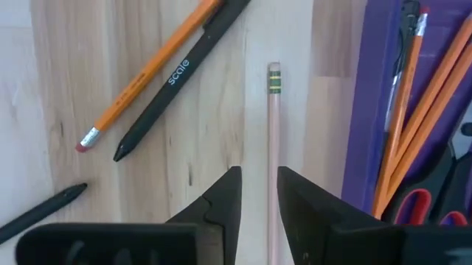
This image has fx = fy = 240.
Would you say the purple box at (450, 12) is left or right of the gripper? right
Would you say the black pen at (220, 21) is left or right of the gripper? left
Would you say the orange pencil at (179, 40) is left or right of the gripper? left
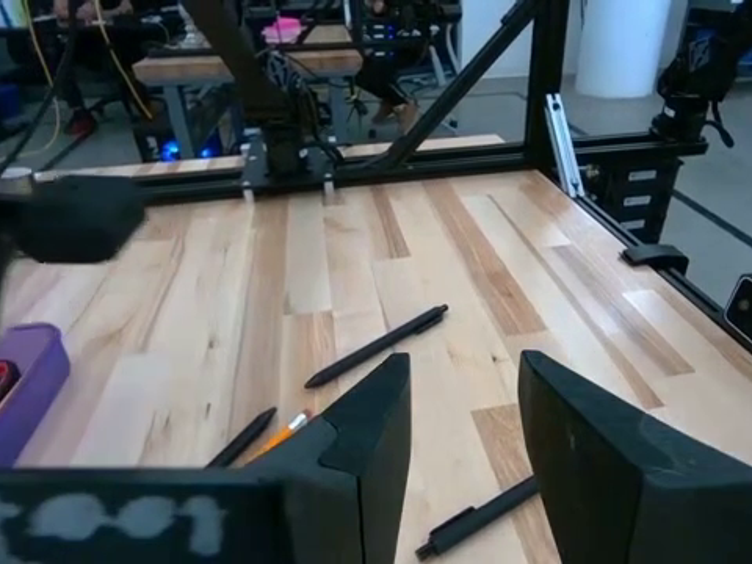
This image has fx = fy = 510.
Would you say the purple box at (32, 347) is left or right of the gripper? left
